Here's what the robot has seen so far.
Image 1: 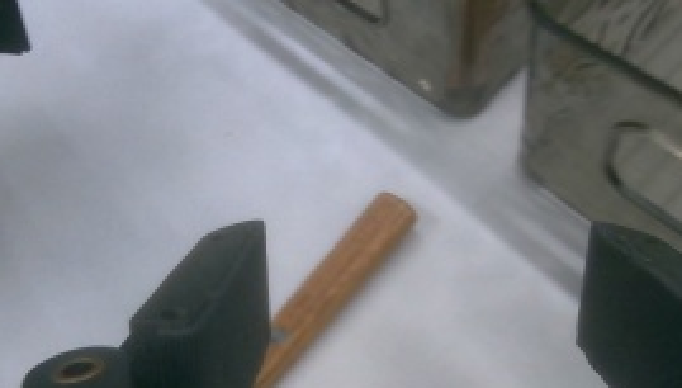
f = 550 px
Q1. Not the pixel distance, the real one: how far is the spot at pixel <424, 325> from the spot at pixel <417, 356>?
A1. 0.4 inches

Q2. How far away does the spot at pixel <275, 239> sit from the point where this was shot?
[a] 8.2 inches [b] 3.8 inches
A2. a

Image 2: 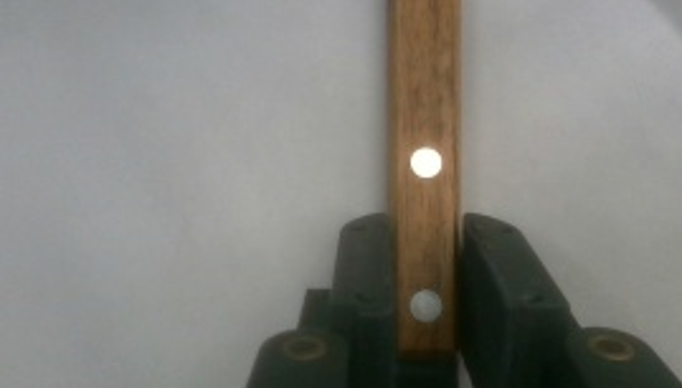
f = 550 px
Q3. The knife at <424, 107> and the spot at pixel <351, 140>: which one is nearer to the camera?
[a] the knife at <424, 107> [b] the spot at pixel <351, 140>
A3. a

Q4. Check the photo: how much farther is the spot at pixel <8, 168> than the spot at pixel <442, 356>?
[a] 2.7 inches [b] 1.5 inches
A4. b

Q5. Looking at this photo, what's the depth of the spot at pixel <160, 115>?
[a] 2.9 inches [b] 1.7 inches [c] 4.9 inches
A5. c

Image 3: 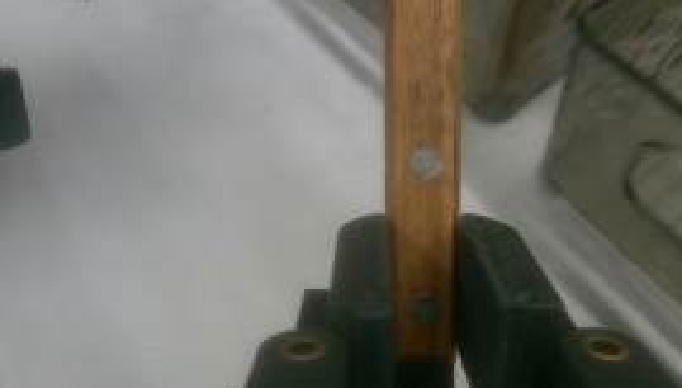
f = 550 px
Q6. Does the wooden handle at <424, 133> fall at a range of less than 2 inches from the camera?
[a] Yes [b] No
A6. b

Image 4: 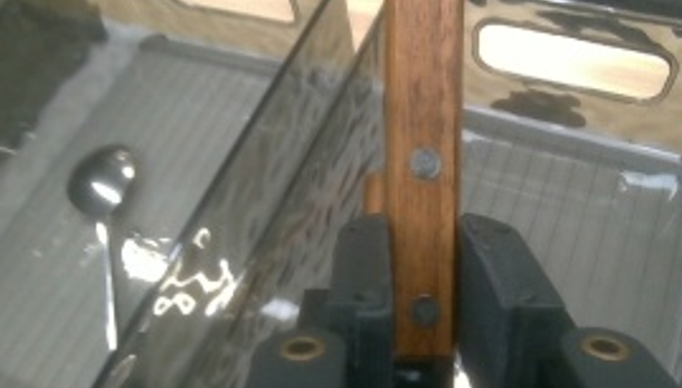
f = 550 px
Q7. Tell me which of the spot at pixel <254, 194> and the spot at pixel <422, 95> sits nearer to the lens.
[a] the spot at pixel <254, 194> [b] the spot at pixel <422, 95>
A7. b

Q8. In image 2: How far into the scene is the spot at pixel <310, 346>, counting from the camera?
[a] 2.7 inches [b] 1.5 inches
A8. a

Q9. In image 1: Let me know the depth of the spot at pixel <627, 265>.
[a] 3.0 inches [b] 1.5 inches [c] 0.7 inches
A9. a

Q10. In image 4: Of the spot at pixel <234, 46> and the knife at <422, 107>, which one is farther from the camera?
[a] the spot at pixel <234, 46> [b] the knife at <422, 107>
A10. a

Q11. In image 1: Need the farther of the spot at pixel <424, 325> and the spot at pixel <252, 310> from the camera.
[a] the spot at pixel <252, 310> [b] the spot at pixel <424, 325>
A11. b

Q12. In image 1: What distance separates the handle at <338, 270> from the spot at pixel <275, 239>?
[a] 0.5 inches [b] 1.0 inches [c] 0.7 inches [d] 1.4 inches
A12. d

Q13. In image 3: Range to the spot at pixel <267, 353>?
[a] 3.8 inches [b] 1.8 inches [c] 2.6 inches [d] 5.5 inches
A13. c

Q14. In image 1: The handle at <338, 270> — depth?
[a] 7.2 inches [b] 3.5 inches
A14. a

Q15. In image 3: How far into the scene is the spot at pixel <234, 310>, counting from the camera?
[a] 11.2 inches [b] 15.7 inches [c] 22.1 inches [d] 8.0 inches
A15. d

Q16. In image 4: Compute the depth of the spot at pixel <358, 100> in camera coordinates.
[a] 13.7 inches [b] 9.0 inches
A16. b

